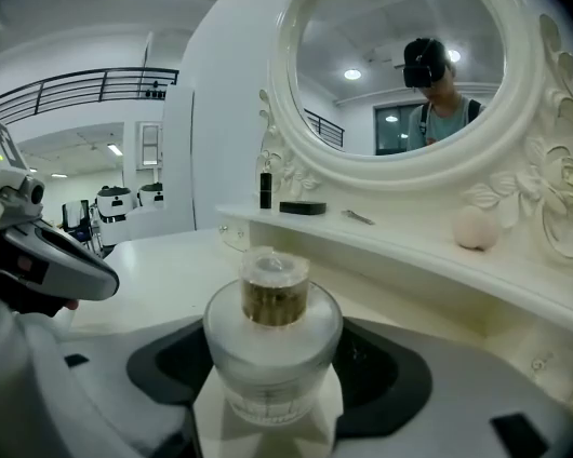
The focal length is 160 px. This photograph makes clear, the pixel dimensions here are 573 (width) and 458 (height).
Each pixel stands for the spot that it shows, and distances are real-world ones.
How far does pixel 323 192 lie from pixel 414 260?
0.208 m

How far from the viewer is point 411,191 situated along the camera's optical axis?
7.24 inches

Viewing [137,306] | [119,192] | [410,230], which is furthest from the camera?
[119,192]

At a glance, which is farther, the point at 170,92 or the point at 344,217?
the point at 170,92

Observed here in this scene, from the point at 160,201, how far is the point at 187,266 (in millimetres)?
2518

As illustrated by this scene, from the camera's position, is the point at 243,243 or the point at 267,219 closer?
the point at 267,219

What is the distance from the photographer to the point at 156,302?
145mm

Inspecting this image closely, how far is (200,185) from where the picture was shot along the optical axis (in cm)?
109.8

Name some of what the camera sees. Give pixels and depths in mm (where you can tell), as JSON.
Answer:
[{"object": "pale ball", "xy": [476, 230]}, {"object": "container", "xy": [274, 322], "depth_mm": 74}]

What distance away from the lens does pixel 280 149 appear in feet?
1.187

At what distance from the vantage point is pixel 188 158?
4.107 feet

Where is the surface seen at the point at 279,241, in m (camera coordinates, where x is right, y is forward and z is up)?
(-0.015, 0.354, -0.027)

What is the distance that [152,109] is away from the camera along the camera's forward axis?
2.030 metres

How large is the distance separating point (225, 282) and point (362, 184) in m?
0.243

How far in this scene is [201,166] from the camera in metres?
1.020

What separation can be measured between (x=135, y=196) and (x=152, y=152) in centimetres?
108.2

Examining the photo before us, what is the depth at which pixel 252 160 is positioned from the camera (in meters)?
0.479

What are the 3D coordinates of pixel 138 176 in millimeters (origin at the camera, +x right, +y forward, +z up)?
(-2601, 2164, 965)
